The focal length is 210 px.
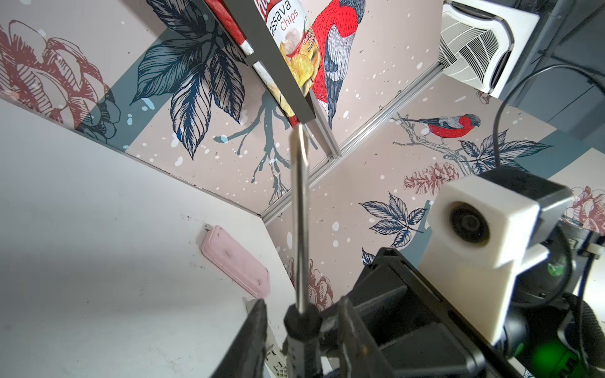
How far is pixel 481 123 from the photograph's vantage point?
733 millimetres

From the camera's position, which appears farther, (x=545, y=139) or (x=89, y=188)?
(x=545, y=139)

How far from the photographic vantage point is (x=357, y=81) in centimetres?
72.8

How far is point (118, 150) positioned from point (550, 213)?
0.651 m

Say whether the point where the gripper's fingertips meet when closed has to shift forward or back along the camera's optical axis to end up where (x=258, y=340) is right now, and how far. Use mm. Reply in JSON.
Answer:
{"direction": "back", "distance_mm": 19}

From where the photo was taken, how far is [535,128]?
2.169 feet

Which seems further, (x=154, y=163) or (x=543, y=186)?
(x=154, y=163)

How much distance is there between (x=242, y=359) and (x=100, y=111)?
557 mm

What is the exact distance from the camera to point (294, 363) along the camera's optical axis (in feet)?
0.302

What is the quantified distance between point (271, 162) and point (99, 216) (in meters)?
0.511

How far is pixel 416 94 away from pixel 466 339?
95.1cm

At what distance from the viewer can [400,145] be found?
2.715ft

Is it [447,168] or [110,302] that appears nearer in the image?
[110,302]

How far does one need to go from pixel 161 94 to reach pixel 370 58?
2.012ft

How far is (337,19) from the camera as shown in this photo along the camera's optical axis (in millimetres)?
552

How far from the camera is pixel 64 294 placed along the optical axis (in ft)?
0.778

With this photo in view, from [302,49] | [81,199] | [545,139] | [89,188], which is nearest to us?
[81,199]

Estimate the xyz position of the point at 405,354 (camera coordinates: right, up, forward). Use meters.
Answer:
(0.050, -0.077, 0.103)

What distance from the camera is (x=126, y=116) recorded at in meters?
0.452

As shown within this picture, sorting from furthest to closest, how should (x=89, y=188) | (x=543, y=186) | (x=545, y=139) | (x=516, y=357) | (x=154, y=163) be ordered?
(x=545, y=139) > (x=154, y=163) > (x=89, y=188) > (x=516, y=357) > (x=543, y=186)

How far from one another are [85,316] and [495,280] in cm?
37.8

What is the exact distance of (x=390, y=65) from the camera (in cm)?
75.9

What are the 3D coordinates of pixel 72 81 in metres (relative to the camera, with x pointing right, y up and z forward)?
(-0.406, 0.170, 0.375)

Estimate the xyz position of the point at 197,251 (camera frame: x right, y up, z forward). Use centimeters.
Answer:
(-22.3, -13.6, 45.6)

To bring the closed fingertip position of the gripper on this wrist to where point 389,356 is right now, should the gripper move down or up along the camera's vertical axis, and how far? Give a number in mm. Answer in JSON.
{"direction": "down", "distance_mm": 27}

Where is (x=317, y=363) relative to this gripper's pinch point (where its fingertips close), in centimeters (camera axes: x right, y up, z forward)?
(0.8, -2.4, 0.0)

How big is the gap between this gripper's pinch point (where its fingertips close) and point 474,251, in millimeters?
86
